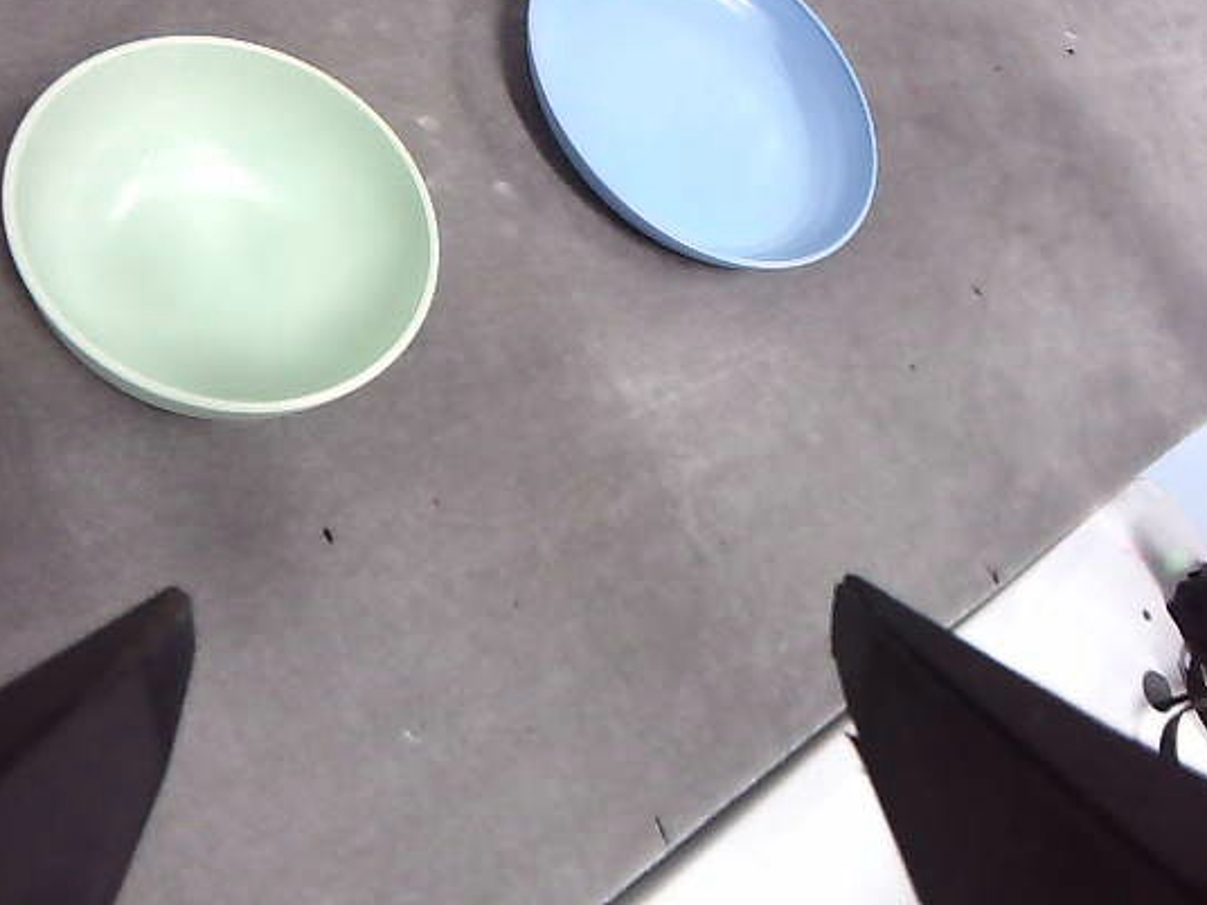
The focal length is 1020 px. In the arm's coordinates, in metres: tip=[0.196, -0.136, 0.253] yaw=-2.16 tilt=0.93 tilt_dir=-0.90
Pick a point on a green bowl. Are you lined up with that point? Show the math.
Green bowl: at (221, 235)
Where the gripper would land, going straight down: (234, 812)
Error right in the image ~ -0.033 m
Error up in the image ~ 0.192 m
Image right, in the arm's axes = (cos(yaw), sin(yaw)) = (cos(-2.16), sin(-2.16)) = (-0.556, -0.831)
Image up, in the arm's axes = (-sin(yaw), cos(yaw)) = (0.831, -0.556)
Move = error right * image right + error up * image up = -0.033 * (-0.556, -0.831) + 0.192 * (0.831, -0.556) = (0.178, -0.079) m
New position = tip + move = (0.196, -0.136) + (0.178, -0.079) = (0.374, -0.215) m
Distance to move = sqrt(0.178**2 + (-0.079)**2) = 0.195 m
Lined up (within 0.02 m)? 0.195 >= 0.02, so no
